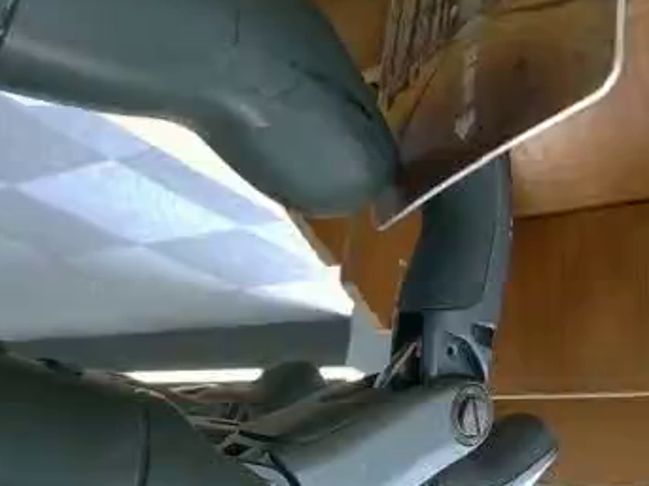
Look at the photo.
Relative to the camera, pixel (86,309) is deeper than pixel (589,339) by 12.2 feet.
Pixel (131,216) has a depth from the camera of 9.0 feet.
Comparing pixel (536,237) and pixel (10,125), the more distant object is pixel (10,125).
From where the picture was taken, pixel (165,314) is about 12.6 feet away.
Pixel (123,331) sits 14.0 feet from the camera.
